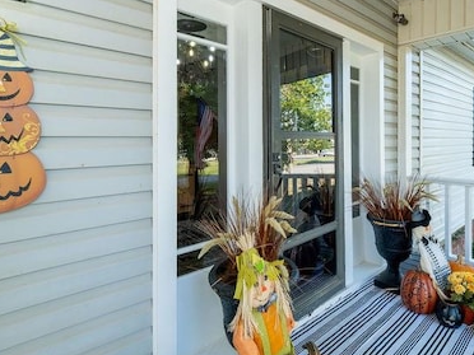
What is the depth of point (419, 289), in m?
2.39
